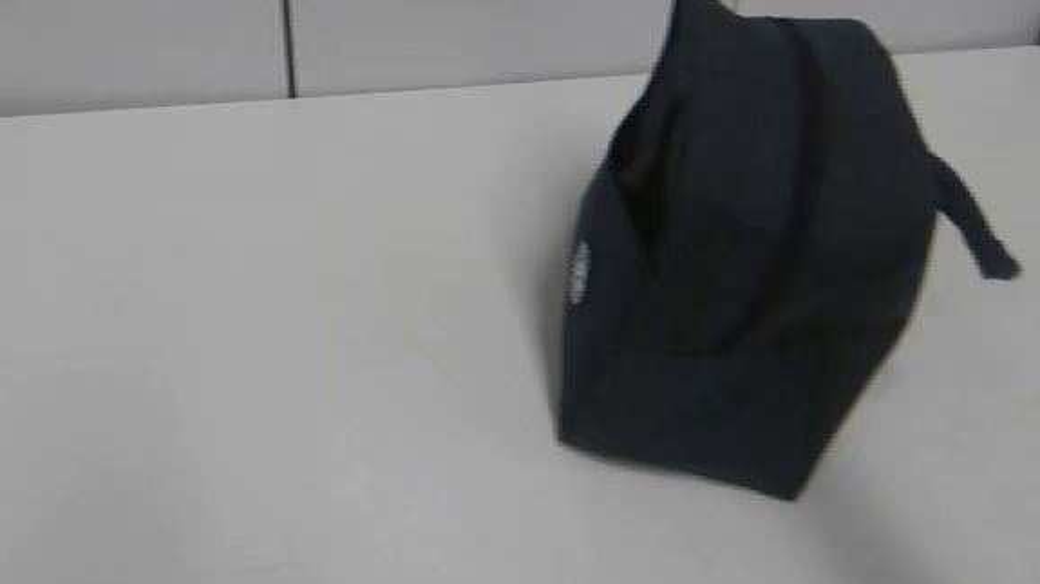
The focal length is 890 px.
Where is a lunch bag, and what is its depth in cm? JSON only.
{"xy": [751, 254], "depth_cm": 36.3}
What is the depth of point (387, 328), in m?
0.507
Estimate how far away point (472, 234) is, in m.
0.576
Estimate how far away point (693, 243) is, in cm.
36.5
